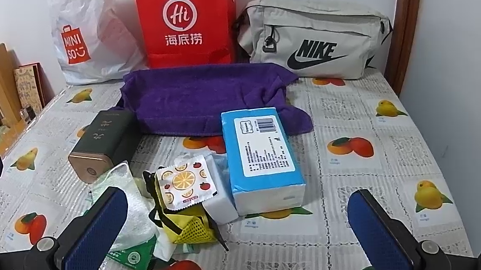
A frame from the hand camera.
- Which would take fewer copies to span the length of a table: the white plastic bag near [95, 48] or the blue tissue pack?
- the white plastic bag
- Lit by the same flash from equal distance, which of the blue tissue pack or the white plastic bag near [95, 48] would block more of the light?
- the white plastic bag
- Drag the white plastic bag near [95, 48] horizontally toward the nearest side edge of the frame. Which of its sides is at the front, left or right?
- left
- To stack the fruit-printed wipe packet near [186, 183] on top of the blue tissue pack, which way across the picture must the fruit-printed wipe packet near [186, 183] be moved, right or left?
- right
